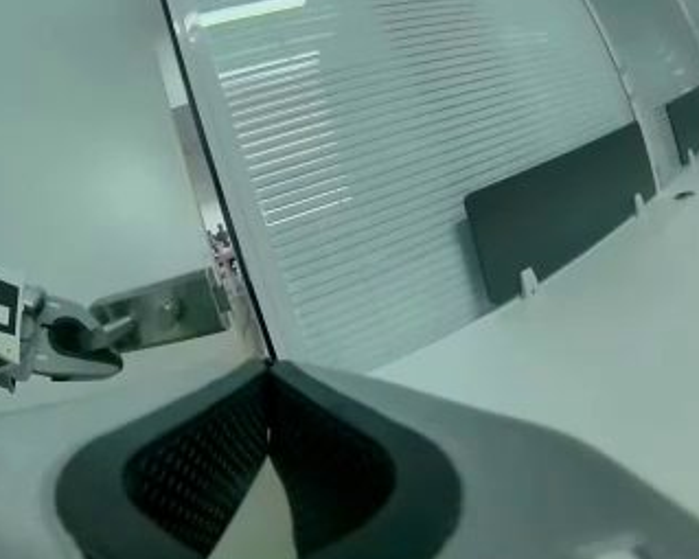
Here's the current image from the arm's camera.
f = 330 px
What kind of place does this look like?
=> An office-like room
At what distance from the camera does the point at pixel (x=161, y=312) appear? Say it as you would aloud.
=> Thirty-three centimetres
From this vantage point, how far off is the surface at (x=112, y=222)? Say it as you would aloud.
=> Forty-six centimetres
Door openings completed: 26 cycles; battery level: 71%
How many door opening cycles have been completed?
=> 26 door opening cycles have been completed.
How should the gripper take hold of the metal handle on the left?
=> Close the fingers gently around the handle and pull slowly, keeping clear of the glass.
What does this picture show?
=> A tilted, green-tinted view past dark, textured gripper fingers shows a metal handle on a pale panel at left, and a glass partition with blinds beside a white desk with dark divider panels at right.
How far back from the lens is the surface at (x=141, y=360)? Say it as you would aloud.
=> Fifty-one centimetres
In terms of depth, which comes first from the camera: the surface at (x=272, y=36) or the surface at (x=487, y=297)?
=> The surface at (x=272, y=36)
